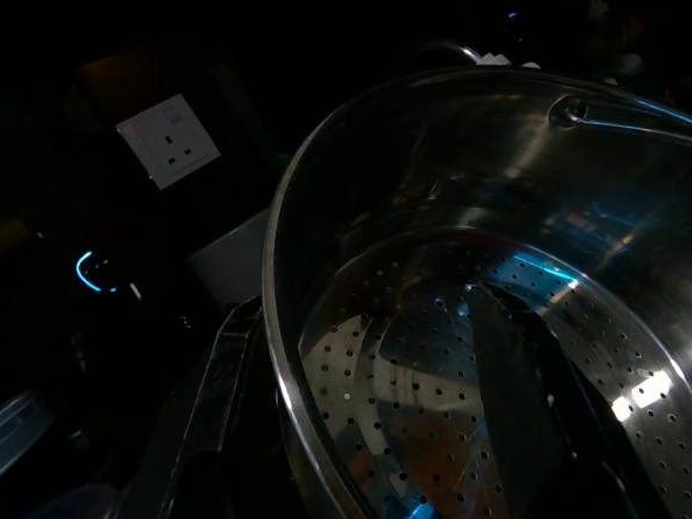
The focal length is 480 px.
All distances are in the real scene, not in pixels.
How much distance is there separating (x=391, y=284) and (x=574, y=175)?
75mm

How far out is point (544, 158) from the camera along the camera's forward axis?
16.6 cm

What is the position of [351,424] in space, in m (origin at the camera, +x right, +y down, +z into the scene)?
(0.001, 0.049, 0.140)

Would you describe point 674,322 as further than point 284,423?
Yes

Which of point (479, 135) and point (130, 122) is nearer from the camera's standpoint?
point (479, 135)

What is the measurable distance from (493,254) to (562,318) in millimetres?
33

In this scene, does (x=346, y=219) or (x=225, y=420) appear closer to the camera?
(x=225, y=420)

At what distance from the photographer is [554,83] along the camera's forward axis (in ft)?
0.493

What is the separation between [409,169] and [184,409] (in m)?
0.116

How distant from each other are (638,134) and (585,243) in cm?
4.2

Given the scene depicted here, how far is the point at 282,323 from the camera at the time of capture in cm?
7.3

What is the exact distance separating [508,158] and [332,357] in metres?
0.092

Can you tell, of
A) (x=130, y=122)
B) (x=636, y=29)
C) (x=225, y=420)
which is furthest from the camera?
(x=636, y=29)

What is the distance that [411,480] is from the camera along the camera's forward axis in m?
0.134

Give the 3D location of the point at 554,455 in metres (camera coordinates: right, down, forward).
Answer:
(0.029, 0.028, 0.067)

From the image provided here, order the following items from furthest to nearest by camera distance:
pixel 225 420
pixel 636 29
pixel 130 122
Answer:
pixel 636 29, pixel 130 122, pixel 225 420

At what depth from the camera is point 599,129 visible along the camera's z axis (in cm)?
15.7

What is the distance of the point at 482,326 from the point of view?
10.1cm

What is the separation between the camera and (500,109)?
0.155 metres

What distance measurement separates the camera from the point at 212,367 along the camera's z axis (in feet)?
0.245

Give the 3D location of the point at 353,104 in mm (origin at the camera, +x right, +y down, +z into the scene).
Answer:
(2, -43, 132)

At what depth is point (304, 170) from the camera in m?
0.114

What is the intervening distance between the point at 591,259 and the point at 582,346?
32 mm
